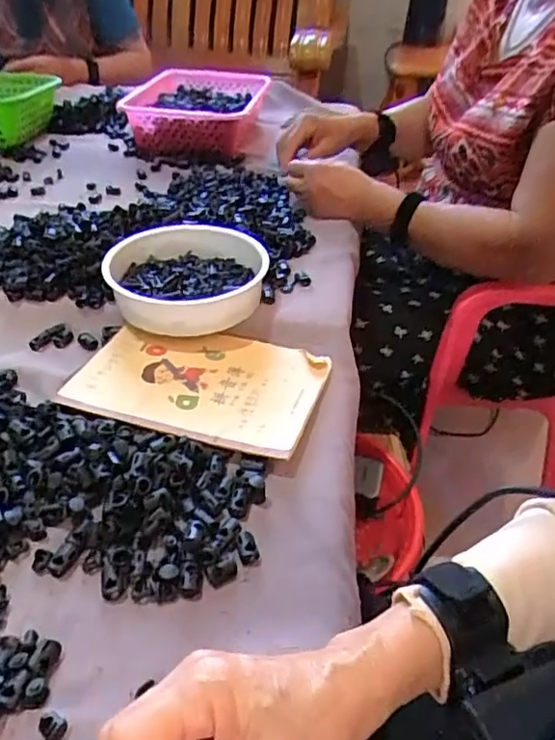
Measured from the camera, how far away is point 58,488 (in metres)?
0.42

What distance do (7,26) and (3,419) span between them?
1512 millimetres

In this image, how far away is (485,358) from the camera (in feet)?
2.69

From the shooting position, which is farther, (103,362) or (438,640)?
(103,362)

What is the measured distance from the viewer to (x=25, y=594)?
37.3 cm

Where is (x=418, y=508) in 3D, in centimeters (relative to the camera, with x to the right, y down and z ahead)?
(16.6, 16.2, 68.5)

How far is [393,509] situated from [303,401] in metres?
0.27

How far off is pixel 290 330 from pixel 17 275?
0.950ft

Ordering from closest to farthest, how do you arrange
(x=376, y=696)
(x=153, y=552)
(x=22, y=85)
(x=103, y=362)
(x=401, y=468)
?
(x=376, y=696)
(x=153, y=552)
(x=103, y=362)
(x=401, y=468)
(x=22, y=85)

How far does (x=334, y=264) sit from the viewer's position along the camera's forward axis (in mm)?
716

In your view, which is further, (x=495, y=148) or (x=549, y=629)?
(x=495, y=148)

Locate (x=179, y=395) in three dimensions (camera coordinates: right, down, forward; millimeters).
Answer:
(-85, 22, 508)

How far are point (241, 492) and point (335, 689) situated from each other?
0.602ft

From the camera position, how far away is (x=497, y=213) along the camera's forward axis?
692mm

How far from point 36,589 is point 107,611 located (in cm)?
5.2

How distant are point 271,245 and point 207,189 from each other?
0.17 m

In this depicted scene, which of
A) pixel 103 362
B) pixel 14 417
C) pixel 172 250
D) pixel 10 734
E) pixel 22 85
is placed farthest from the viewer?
pixel 22 85

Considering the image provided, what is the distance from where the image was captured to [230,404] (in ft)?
1.64

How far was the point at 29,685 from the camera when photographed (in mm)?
317

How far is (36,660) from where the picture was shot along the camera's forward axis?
0.33 meters

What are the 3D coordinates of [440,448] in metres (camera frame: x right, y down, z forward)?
(0.417, 0.201, 1.492)

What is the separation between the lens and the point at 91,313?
59.9 centimetres

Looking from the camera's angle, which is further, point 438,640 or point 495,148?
point 495,148
